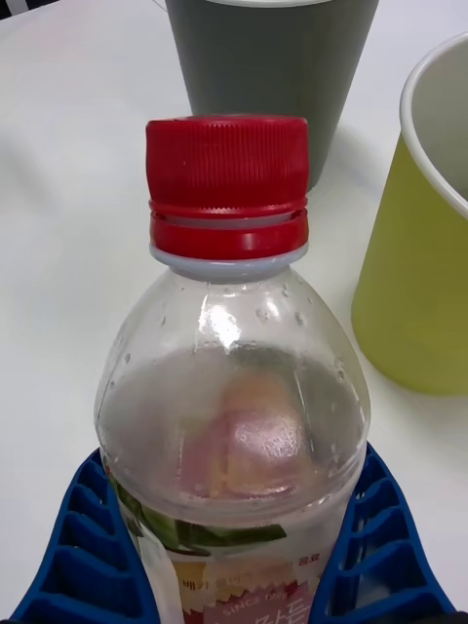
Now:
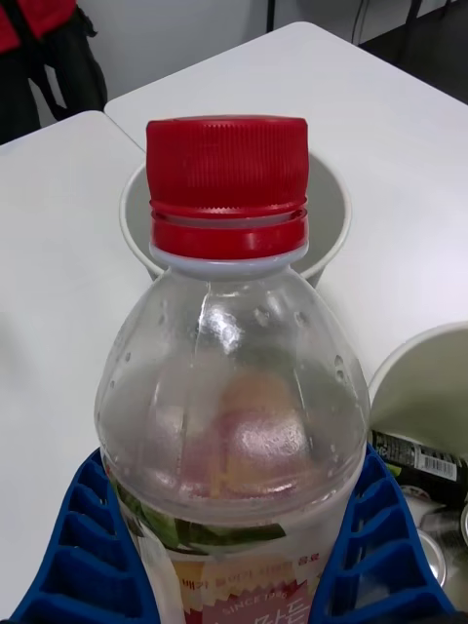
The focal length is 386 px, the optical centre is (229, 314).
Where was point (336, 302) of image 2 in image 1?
[371, 147]
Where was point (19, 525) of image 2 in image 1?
[36, 317]
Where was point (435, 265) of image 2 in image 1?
out of view
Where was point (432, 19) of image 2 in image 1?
out of view
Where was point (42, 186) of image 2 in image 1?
[68, 46]
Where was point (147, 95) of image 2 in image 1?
out of view
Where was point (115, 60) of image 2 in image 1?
out of view
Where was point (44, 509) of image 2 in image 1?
[60, 307]
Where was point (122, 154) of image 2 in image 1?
[151, 20]
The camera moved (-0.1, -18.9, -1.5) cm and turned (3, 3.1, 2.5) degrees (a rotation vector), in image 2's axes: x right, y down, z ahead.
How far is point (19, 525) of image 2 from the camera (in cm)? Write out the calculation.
In image 1: (36, 317)
Lens distortion: small
Without the rotation = (36, 317) rotated by (-3, -3.1, -2.5) degrees = (9, 347)
Disparity in y = 347 - 525 = -178 px
Pixels from centre = 347 - 314 = 33 px
Depth = (focal length × move down - pixels from centre × move ahead) / disparity = (386 × (-18.9) - 33 × (-1.5)) / (-178) = (-7295.4 - (-49.5)) / (-178) = -7245.9 / (-178) = 40.7 cm
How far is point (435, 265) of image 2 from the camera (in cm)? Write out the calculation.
In image 1: out of view, so can't triangulate
Depth by eye ≈ 57.4 cm
